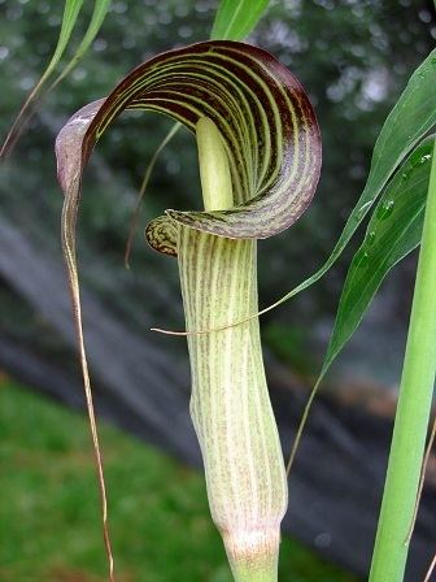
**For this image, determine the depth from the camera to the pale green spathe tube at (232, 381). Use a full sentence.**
The camera is separated from the pale green spathe tube at (232, 381) by 33.1 centimeters.

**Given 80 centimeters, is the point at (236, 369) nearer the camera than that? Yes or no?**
Yes

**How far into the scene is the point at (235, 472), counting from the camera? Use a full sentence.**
The camera is separated from the point at (235, 472) by 32.7 centimeters.

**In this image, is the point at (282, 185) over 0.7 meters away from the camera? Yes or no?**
No

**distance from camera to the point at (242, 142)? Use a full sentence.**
Seen from the camera, the point at (242, 142) lies at a depth of 33.7 centimeters.

